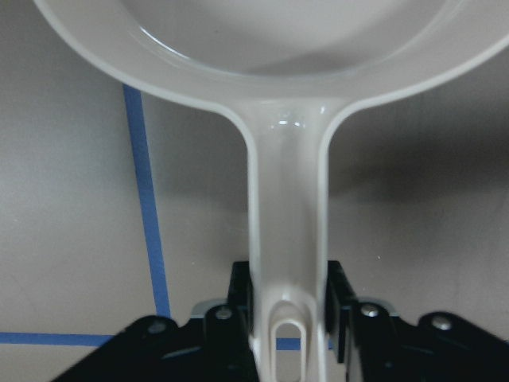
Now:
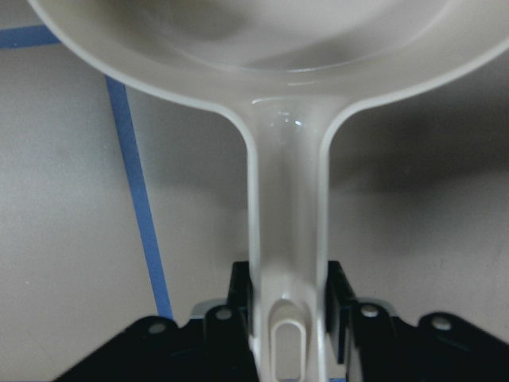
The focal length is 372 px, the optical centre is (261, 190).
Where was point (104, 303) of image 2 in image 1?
[94, 250]
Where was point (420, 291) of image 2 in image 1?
[422, 248]
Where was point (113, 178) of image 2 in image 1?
[112, 112]
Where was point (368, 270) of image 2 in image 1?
[369, 223]
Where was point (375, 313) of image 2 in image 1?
on the gripper
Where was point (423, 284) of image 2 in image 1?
[425, 240]
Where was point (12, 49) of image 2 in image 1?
out of view
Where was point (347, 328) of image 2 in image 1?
on the gripper
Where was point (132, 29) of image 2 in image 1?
out of view
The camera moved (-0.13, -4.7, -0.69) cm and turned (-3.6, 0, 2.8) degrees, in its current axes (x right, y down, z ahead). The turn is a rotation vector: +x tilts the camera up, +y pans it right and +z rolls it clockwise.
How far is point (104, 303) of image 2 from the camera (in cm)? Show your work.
In image 1: (94, 250)
Lens distortion: small
With the camera's turn undone = (94, 250) rotated by (3.6, 0, -2.8) degrees = (98, 234)
Disparity in y = 234 - 303 = -69 px
Pixels from centre = 234 - 190 = 44 px
Depth = (focal length · move down - pixels from centre · move ahead) / disparity = (372 · (-4.7) - 44 · (-0.69)) / (-69) = (-1748.4 - (-30.36)) / (-69) = -1718.04 / (-69) = 24.9 cm
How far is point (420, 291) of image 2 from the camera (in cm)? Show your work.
In image 1: (422, 248)
Lens distortion: small
With the camera's turn undone = (422, 248) rotated by (3.6, 0, -2.8) degrees = (423, 216)
Disparity in y = 216 - 291 = -75 px
Pixels from centre = 216 - 190 = 26 px
Depth = (focal length · move down - pixels from centre · move ahead) / disparity = (372 · (-4.7) - 26 · (-0.69)) / (-75) = (-1748.4 - (-17.94)) / (-75) = -1730.46 / (-75) = 23.1 cm
